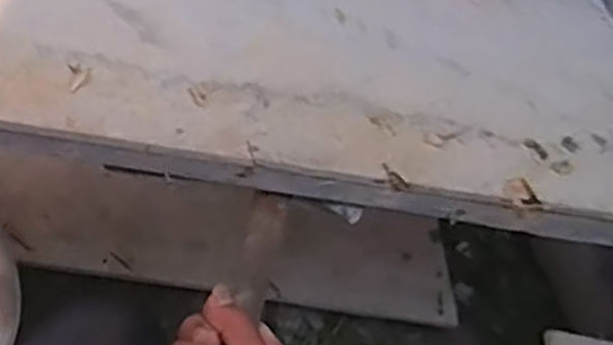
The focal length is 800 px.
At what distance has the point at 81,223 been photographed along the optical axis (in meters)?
0.892

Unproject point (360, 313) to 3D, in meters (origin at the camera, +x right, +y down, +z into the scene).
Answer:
(0.054, 0.153, 0.929)

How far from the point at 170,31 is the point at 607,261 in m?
0.645

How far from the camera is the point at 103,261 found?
34.56 inches

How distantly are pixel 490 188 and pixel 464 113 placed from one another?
7.5 cm

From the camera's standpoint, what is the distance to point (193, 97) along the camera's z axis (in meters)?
0.574

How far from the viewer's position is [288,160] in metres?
0.572

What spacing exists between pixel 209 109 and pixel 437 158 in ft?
0.603

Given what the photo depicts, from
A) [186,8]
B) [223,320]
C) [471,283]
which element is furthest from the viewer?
[471,283]

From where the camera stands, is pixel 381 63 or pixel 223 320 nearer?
pixel 223 320

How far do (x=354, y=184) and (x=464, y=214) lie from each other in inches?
3.92

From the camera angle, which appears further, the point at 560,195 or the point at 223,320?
the point at 560,195

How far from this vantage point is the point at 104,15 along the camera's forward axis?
0.599 metres

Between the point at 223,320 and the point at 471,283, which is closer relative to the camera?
the point at 223,320

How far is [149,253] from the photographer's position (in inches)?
35.19

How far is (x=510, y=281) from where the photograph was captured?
104.9 cm

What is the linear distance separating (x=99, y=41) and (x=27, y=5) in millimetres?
61

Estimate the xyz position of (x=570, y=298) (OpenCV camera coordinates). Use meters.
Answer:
(0.299, 0.144, 1.039)

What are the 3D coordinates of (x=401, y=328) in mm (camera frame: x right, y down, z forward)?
(102, 176, 974)

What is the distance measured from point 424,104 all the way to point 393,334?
0.364 metres

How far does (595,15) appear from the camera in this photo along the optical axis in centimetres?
91.1

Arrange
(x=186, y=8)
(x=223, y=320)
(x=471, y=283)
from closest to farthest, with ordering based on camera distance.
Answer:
(x=223, y=320)
(x=186, y=8)
(x=471, y=283)

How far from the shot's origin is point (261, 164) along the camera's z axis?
56.2 centimetres
